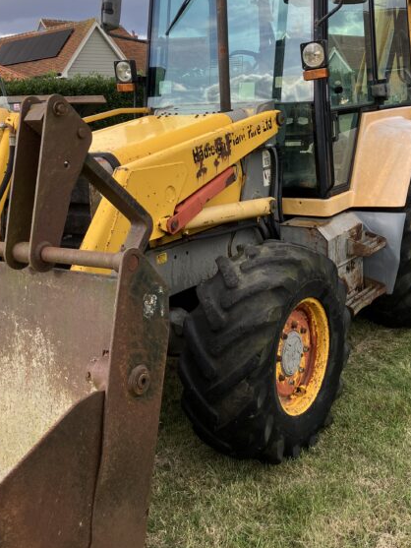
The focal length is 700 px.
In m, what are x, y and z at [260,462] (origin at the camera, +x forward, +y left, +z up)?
(3.31, -0.25, -0.87)

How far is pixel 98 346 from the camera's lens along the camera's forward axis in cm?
249

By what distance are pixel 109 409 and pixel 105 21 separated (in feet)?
10.5

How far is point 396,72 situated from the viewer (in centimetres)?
494

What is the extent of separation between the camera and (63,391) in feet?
8.57

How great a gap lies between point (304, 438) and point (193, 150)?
143 centimetres

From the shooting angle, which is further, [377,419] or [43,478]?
[377,419]

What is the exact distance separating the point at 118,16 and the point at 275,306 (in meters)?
2.58

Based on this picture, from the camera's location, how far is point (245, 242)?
3.81 metres

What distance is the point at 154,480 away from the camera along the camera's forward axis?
128 inches

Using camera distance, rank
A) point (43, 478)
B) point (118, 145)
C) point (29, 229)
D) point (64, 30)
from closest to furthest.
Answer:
point (43, 478) → point (29, 229) → point (118, 145) → point (64, 30)

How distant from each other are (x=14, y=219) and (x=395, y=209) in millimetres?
2777

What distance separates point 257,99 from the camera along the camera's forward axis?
13.0 feet

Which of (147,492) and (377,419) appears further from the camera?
(377,419)

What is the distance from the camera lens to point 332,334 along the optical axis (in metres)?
3.51

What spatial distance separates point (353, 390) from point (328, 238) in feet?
2.90

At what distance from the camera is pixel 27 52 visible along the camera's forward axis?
3125cm

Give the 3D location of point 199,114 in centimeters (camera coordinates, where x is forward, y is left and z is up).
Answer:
(381, 4, 87)

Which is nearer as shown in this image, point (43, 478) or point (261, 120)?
point (43, 478)

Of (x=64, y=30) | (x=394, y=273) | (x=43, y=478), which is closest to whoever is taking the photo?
(x=43, y=478)

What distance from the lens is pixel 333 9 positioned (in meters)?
3.55

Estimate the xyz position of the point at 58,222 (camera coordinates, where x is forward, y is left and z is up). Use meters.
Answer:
(2.29, 0.48, 0.17)

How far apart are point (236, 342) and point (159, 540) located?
2.75 ft
